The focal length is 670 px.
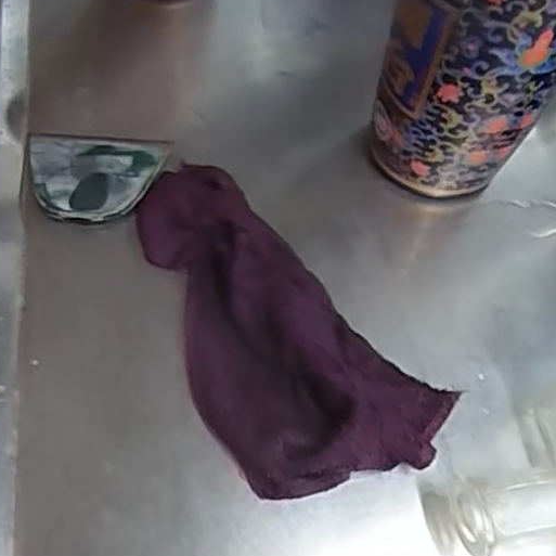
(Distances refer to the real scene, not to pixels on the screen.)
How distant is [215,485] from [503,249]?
0.20 meters

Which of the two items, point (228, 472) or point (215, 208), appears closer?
point (228, 472)

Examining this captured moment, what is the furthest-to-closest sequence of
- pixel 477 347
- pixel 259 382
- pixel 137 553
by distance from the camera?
pixel 477 347 → pixel 259 382 → pixel 137 553

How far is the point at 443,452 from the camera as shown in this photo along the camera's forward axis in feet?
1.04

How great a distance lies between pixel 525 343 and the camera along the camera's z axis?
0.36 metres

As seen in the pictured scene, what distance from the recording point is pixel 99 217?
1.166 ft

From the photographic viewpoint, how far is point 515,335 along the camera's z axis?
0.36 meters

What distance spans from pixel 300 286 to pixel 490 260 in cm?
10.8

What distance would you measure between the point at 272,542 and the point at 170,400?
0.07m

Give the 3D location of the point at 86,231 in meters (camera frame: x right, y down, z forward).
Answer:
(-0.106, -0.026, 0.360)

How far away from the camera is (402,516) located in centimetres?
30.8

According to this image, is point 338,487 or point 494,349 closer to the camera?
point 338,487

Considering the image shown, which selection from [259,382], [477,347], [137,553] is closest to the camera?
[137,553]

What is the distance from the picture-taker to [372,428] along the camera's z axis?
0.29m

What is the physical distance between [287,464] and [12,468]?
4.90 inches

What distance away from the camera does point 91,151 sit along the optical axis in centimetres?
37.6

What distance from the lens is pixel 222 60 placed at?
1.479 ft

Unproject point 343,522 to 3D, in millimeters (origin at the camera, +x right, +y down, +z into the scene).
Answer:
(27, 104, 303)

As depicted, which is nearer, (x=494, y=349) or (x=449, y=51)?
(x=449, y=51)

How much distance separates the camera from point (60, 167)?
367mm

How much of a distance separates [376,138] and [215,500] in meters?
0.20

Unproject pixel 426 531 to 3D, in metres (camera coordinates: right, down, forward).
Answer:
(0.062, 0.108, 0.308)

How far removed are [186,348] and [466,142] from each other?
17.0 cm
